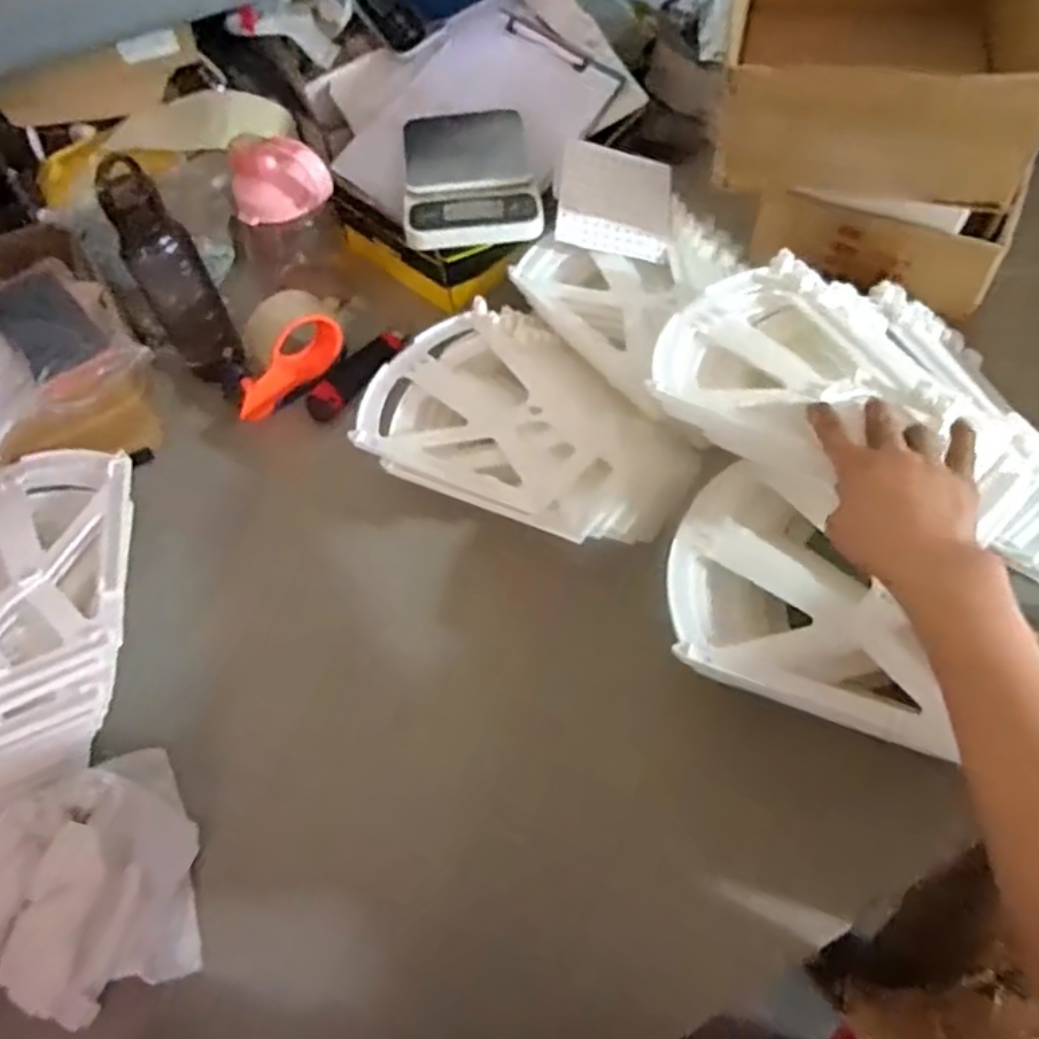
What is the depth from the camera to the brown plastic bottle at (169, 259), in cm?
76.8
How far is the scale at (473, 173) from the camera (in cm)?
84.4
